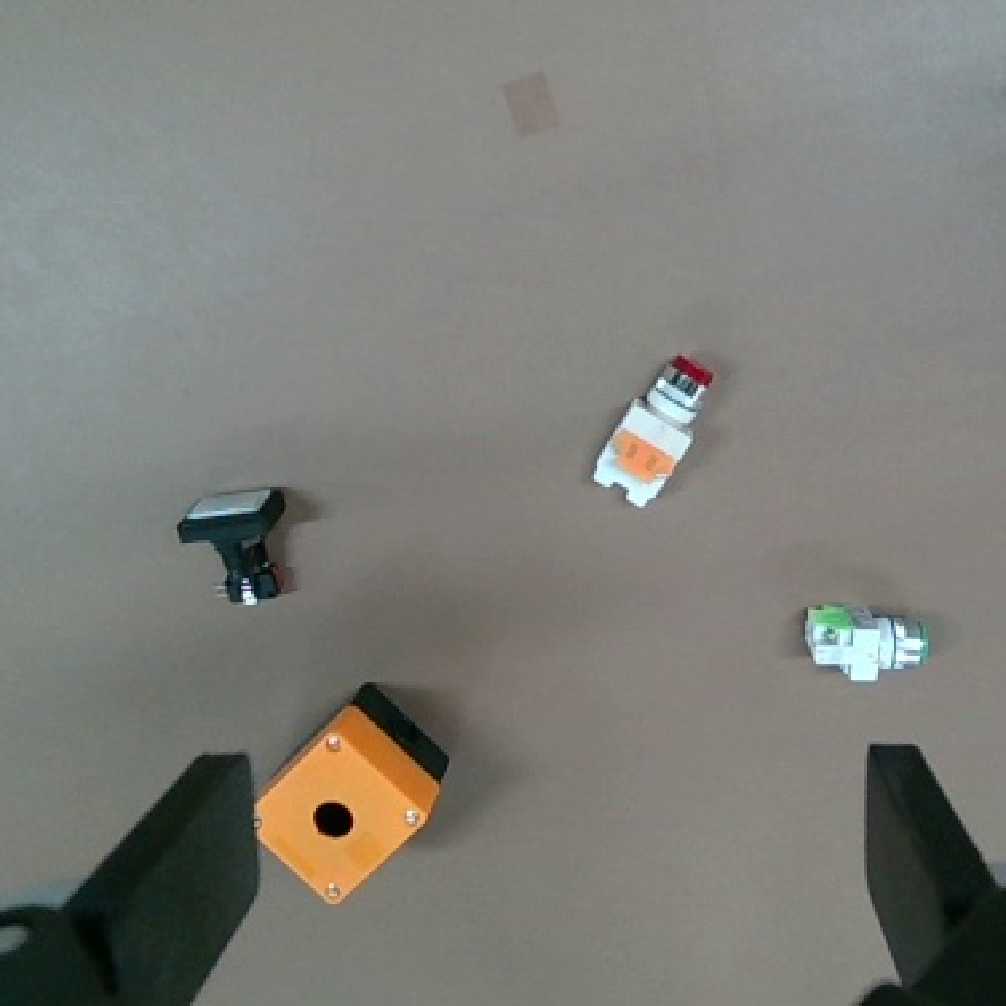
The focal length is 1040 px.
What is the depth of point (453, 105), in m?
0.563
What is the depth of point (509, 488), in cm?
59.5
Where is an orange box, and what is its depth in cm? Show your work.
Position in the image: (346, 801)
Edge pixels: (300, 747), (401, 848)
Size in the image = sqrt((401 - 300)^2 + (848 - 747)^2) = 143 px
Actual size ≈ 7.7 cm
Distance = focal length * actual size / size in the image = 1040 * 7.7 / 143 = 56.0 cm
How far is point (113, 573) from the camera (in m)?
0.611
